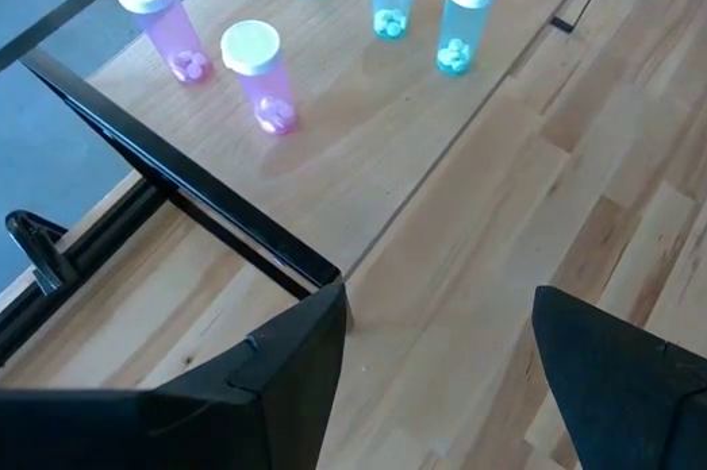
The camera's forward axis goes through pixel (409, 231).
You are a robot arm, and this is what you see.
Give the position of the pink bottle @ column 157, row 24 in the camera frame (x right, y down, z forward), in m.
(-0.126, -0.104, 0.218)
